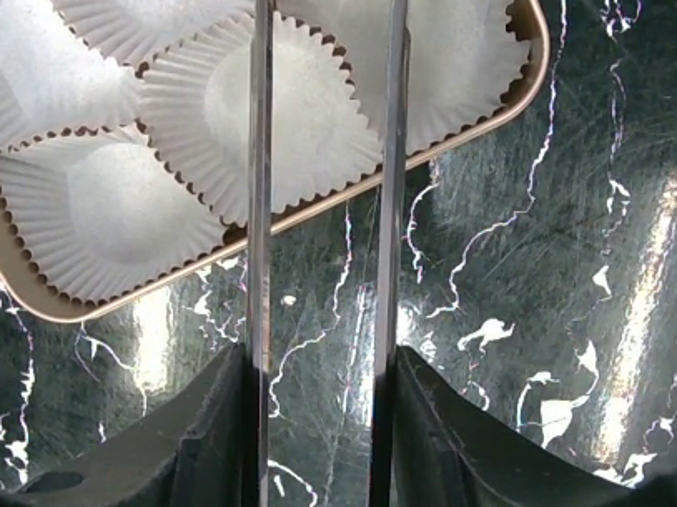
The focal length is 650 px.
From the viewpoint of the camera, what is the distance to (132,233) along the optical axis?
0.780ft

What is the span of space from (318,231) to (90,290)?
87 mm

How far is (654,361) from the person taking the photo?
263 mm

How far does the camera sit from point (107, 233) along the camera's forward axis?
240 millimetres

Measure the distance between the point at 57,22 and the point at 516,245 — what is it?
0.181 meters

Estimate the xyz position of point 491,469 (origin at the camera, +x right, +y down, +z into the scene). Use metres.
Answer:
(0.019, 0.026, 0.078)

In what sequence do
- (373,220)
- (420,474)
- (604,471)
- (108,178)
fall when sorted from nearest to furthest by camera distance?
1. (420,474)
2. (108,178)
3. (373,220)
4. (604,471)

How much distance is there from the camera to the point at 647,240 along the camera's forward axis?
250 mm

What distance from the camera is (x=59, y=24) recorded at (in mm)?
214

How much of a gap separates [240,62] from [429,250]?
0.101 metres

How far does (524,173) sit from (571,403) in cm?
9.9

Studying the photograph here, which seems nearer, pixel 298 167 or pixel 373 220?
pixel 298 167

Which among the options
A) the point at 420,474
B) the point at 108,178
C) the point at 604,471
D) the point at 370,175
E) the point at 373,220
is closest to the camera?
the point at 420,474

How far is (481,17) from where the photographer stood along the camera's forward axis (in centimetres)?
20.3

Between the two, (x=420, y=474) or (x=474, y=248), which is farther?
(x=474, y=248)

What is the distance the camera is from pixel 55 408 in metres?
0.285

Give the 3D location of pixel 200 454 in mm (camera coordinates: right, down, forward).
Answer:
(-19, 27, 87)

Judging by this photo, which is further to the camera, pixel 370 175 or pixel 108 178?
pixel 108 178

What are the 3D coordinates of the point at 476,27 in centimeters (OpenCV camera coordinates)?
(4.3, -7.0, 20.4)

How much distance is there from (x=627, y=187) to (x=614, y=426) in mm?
101

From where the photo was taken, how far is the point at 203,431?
0.094 m

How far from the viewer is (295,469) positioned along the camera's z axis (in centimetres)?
28.6

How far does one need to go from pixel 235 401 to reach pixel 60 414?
8.01 inches
